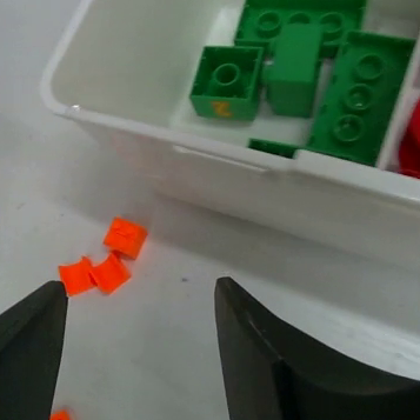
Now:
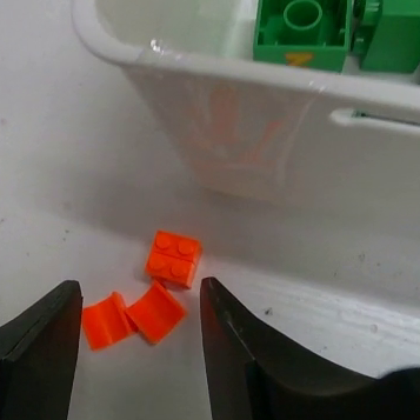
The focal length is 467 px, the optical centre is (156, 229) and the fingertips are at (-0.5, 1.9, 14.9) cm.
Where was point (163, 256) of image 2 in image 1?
[117, 235]
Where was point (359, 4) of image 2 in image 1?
[263, 69]
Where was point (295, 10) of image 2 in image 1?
[222, 71]
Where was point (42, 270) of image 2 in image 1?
[44, 237]
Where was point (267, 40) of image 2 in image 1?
[202, 91]
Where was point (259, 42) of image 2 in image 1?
[193, 93]
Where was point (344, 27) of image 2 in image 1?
[250, 85]
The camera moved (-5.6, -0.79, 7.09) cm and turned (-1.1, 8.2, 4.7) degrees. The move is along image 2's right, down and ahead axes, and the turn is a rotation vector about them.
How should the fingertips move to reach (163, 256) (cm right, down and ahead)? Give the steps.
In image 1: (117, 235)
Lens distortion: small
Corrected for the turn = (117, 235) rotated by (1.1, -8.2, -4.7) degrees = (49, 232)
Parallax in x = 49 - 163 = -114 px
Pixels from centre = 49 - 156 = -107 px
Depth = (focal length * move right - pixels from centre * move ahead) / parallax = (467 * (-5.6) - (-107) * 7.09) / (-114) = (-2615.2 - (-758.63)) / (-114) = -1856.57 / (-114) = 16.3 cm
Right of the camera = (x - centre x) * depth / focal length = (163 - 156) * 16.3 / 467 = 0.2 cm
Down from the camera = (y - centre y) * depth / focal length = (256 - 229) * 16.3 / 467 = 0.9 cm
Offset = (right, down, depth) - fingertips = (0.2, 0.9, 16.3) - (-0.5, 1.9, 14.9) = (0.7, -1.0, 1.4) cm
If I closed now, would that point be between the fingertips? no
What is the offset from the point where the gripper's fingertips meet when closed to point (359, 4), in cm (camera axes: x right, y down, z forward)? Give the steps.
In image 1: (263, 69)
Lens distortion: small
Corrected for the turn = (263, 69) rotated by (1.1, -8.2, -4.7) degrees = (181, 57)
Parallax in x = 181 - 359 = -178 px
Pixels from centre = 181 - 156 = 25 px
Depth = (focal length * move right - pixels from centre * move ahead) / parallax = (467 * (-5.6) - 25 * 7.09) / (-178) = (-2615.2 - 177.25) / (-178) = -2792.45 / (-178) = 15.7 cm
Right of the camera ≈ 6.9 cm
Down from the camera ≈ -7.7 cm
Offset = (right, down, depth) - fingertips = (6.9, -7.7, 15.7) - (-0.5, 1.9, 14.9) = (7.4, -9.6, 0.8) cm
If I closed now, would that point be between the fingertips? no
